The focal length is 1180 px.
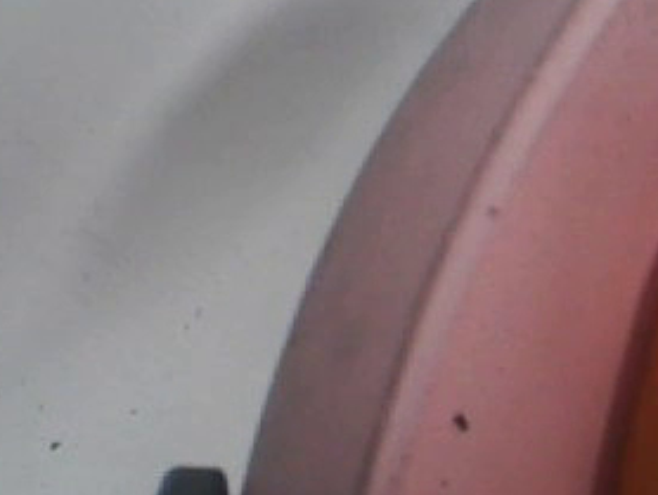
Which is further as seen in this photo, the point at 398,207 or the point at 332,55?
the point at 332,55

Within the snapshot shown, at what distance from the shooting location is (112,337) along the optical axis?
0.786ft

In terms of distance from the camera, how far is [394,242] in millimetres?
101

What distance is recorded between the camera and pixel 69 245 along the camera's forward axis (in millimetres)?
231

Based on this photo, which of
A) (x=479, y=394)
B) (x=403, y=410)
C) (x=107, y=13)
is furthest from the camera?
(x=107, y=13)

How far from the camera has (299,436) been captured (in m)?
0.102

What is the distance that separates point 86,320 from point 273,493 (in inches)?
5.57

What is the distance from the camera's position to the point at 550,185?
0.457 feet

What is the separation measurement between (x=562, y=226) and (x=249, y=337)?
0.416 feet

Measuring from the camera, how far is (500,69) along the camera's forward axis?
104mm

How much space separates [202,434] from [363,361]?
0.537 feet

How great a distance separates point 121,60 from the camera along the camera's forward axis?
0.756 ft

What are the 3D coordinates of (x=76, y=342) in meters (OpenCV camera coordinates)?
(-0.051, 0.019, 0.235)

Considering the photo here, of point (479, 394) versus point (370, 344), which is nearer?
point (370, 344)

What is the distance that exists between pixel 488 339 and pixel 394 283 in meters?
0.042

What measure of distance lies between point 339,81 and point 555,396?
129 millimetres

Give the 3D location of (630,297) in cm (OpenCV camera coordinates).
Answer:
(3.9, 0.6, 15.5)

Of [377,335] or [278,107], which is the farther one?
[278,107]

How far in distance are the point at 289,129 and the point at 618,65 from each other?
0.123 m

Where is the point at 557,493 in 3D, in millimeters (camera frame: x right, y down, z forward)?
(29, 31, 151)

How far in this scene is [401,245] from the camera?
101 millimetres

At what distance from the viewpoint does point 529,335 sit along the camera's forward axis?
0.142m

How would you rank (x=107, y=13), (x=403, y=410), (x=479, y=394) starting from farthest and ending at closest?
(x=107, y=13) → (x=479, y=394) → (x=403, y=410)
